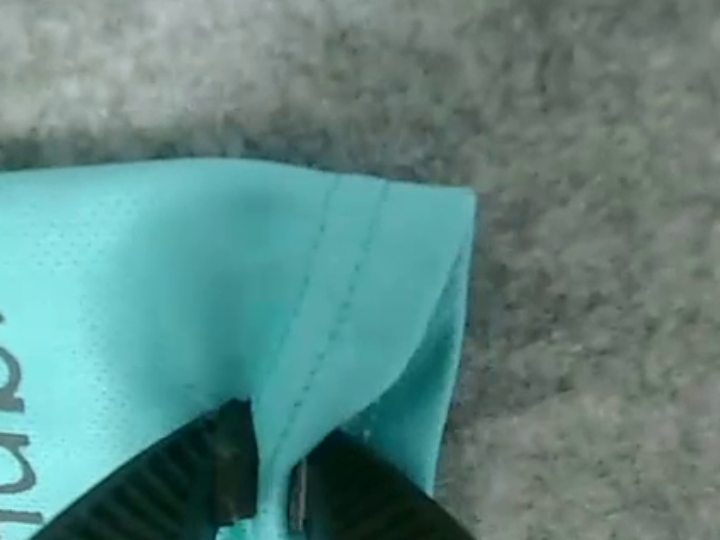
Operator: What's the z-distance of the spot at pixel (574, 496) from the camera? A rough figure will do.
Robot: 13 cm
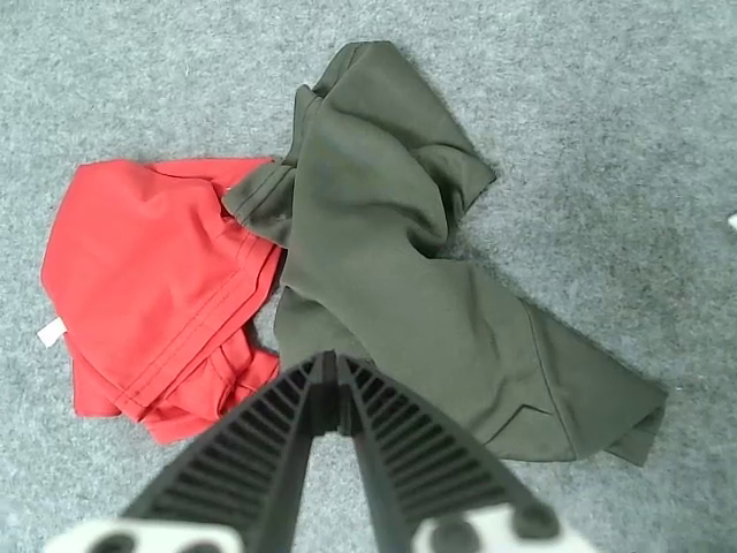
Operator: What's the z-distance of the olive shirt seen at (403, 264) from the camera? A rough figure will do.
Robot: 26 cm
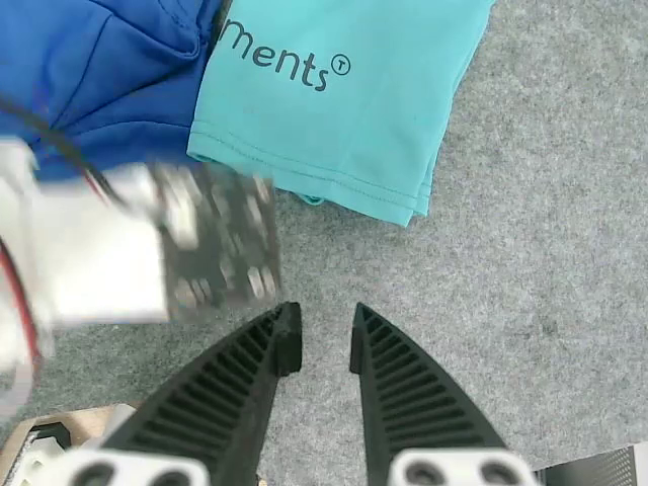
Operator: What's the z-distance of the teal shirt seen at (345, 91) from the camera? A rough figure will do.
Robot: 26 cm
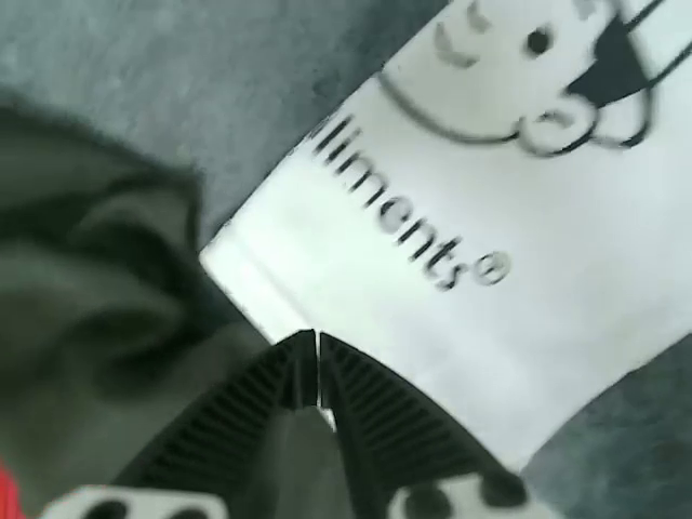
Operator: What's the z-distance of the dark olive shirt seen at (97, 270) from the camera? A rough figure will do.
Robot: 19 cm
